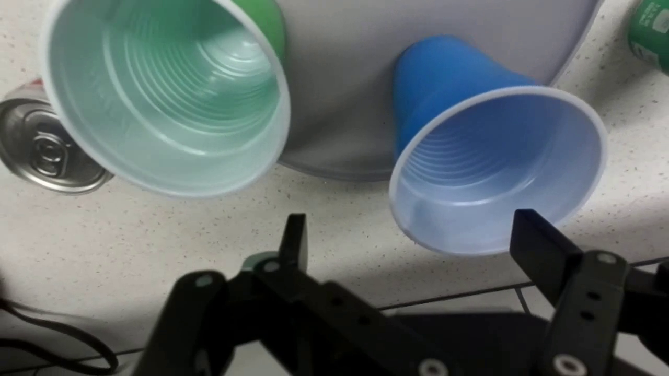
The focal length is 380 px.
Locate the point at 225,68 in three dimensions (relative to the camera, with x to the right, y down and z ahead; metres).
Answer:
(-0.068, -0.073, 0.234)

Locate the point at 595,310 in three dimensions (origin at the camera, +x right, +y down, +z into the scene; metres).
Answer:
(0.059, 0.028, 0.088)

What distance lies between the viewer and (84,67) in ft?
0.465

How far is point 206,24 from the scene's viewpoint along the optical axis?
0.226 meters

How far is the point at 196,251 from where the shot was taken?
1.185 feet

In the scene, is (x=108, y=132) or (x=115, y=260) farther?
(x=115, y=260)

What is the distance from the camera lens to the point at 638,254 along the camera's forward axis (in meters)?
0.338

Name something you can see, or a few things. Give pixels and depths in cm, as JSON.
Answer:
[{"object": "green cup", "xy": [172, 120], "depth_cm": 18.1}, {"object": "silver can", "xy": [47, 141], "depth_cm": 17.1}]

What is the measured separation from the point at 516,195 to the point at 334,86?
135mm

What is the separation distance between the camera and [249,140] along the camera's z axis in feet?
0.600

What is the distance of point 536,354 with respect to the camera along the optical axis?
0.076 metres

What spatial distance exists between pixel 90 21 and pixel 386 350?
14.7 centimetres

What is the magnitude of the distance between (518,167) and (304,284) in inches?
5.36

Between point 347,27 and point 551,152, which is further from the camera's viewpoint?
point 347,27

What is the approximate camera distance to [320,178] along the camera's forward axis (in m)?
0.307

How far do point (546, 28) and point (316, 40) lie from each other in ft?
0.461

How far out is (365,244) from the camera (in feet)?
1.140

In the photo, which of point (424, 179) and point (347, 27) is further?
point (347, 27)
